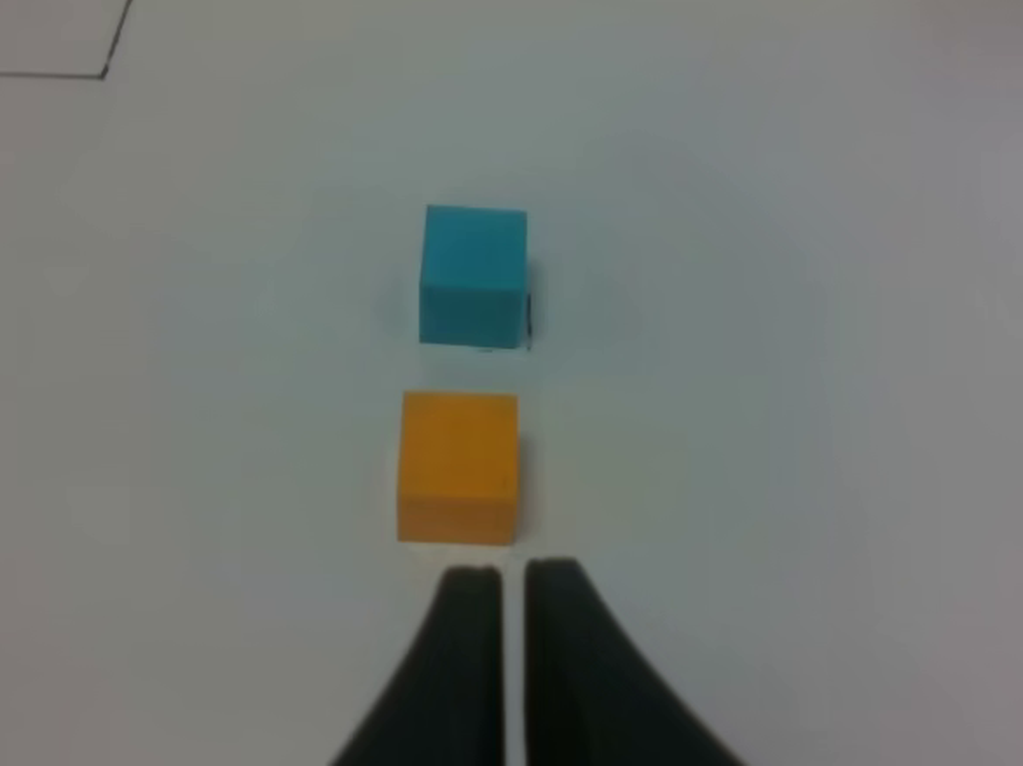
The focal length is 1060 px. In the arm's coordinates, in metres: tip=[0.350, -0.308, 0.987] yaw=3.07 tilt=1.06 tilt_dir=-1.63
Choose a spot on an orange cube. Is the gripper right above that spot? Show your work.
Orange cube: at (460, 465)
Where the gripper would land: below the picture
Offset right in the picture ≈ -0.001 m
Offset up in the picture ≈ 0.138 m
Picture right, in the arm's axes = (cos(yaw), sin(yaw)) = (cos(3.07), sin(3.07)) = (-0.997, 0.072)
Picture up, in the arm's axes = (-sin(yaw), cos(yaw)) = (-0.072, -0.997)
Move = offset right × picture right + offset up × picture up = -0.001 × (-0.997, 0.072) + 0.138 × (-0.072, -0.997) = (-0.009, -0.138) m
Goal = tip + move = (0.350, -0.308) + (-0.009, -0.138) = (0.341, -0.446) m
Distance to move = √((-0.009)² + (-0.138)²) = 0.138 m
Lined up (within 0.02 m)? 0.138 ≥ 0.02, so no
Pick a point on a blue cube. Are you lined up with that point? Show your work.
Blue cube: at (473, 274)
Where the gripper would land: below the picture
Offset right in the picture ≈ 0.005 m
Offset up in the picture ≈ 0.221 m
Picture right, in the arm's axes = (cos(yaw), sin(yaw)) = (cos(3.07), sin(3.07)) = (-0.997, 0.072)
Picture up, in the arm's axes = (-sin(yaw), cos(yaw)) = (-0.072, -0.997)
Move = offset right × picture right + offset up × picture up = 0.005 × (-0.997, 0.072) + 0.221 × (-0.072, -0.997) = (-0.021, -0.220) m
Goal = tip + move = (0.350, -0.308) + (-0.021, -0.220) = (0.329, -0.528) m
Distance to move = √((-0.021)² + (-0.220)²) = 0.221 m
Lined up (within 0.02 m)? 0.221 ≥ 0.02, so no
